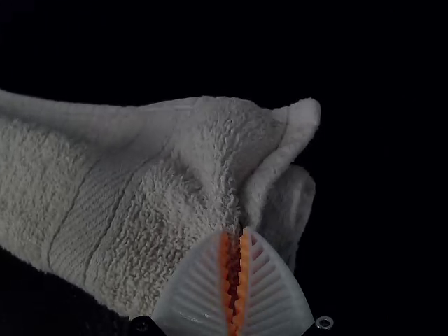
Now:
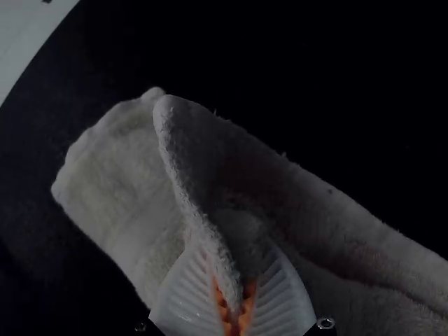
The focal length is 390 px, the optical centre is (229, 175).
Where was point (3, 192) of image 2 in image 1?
out of view
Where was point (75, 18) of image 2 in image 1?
out of view
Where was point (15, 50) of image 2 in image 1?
out of view
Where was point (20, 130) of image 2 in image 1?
out of view
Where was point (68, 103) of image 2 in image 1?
out of view
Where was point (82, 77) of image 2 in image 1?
out of view
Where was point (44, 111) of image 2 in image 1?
out of view
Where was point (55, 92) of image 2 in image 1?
out of view
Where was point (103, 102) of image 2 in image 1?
out of view
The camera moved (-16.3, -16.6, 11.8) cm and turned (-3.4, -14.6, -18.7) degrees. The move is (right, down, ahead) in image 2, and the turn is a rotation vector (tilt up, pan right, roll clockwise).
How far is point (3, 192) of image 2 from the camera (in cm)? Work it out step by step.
In image 1: out of view, so can't triangulate
Depth by eye ~ 33.5 cm
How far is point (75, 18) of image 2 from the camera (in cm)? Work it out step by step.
In image 1: out of view, so can't triangulate
Depth by eye ~ 39.5 cm
